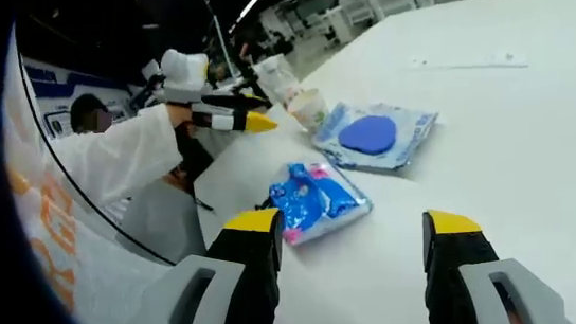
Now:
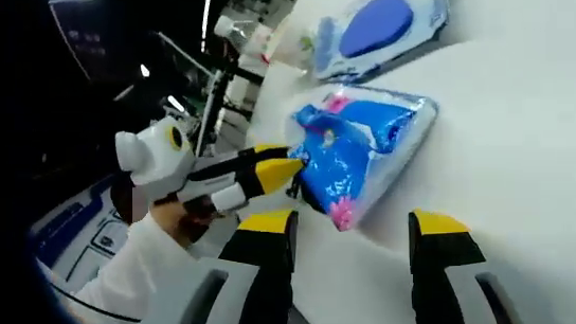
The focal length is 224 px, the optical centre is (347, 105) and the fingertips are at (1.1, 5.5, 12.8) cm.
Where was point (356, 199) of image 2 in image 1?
[303, 232]
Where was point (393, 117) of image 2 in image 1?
[344, 199]
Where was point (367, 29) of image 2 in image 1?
[362, 134]
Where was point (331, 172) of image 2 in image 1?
[295, 211]
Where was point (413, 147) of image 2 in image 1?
[347, 221]
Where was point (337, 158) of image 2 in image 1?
[303, 205]
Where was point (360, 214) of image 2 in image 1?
[301, 240]
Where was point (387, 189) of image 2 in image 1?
[322, 235]
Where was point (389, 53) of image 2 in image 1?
[365, 161]
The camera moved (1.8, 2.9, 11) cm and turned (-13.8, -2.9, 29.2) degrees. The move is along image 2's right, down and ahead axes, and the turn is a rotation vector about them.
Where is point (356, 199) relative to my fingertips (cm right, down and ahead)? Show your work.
Match in image 1: (303, 232)
Lens distortion: too large to triangulate
Depth by eye ≈ 13.5 cm
Right of the camera ≈ 0.6 cm
Down from the camera ≈ 6.0 cm
Offset = (right, down, depth) − fingertips = (0.6, 6.0, 13.5) − (1.1, 5.5, 12.8) = (-0.5, 0.5, 0.7) cm
Is that point where the fingertips would close? maybe
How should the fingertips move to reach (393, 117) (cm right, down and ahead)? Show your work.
Match in image 1: (344, 199)
Lens distortion: too large to triangulate
Depth by eye ≈ 15.2 cm
Right of the camera = (x − centre x) × depth / focal length = (393 − 347) × 15.2 / 224 = 3.1 cm
Down from the camera = (y − centre y) × depth / focal length = (117 − 105) × 15.2 / 224 = 0.8 cm
Offset = (right, down, depth) − fingertips = (3.1, 0.8, 15.2) − (1.1, 5.5, 12.8) = (2.0, -4.7, 2.4) cm
Is that point where the fingertips would close? no
